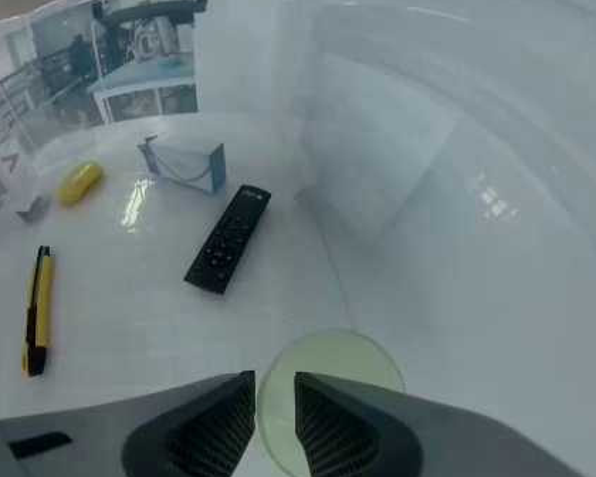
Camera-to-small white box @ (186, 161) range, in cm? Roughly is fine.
Looks like 25 cm.
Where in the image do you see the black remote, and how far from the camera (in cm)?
(227, 237), 23 cm
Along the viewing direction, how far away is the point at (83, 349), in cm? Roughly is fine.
Roughly 13 cm from the viewpoint.
